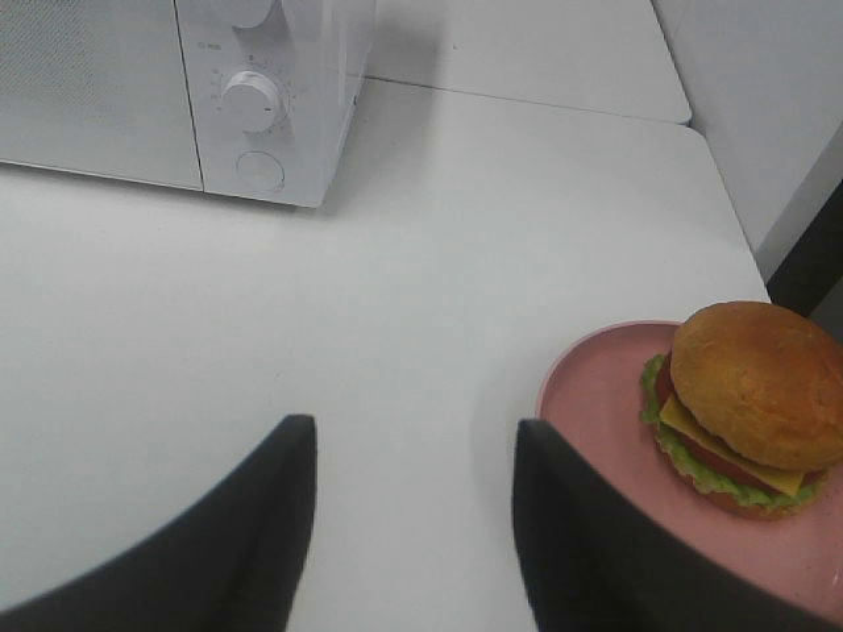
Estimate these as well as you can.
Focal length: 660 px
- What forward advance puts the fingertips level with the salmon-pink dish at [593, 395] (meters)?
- 0.26 meters
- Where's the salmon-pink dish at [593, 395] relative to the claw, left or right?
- right
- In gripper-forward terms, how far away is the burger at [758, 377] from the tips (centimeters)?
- 19 centimeters
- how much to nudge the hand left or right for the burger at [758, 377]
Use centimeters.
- right 17 centimeters
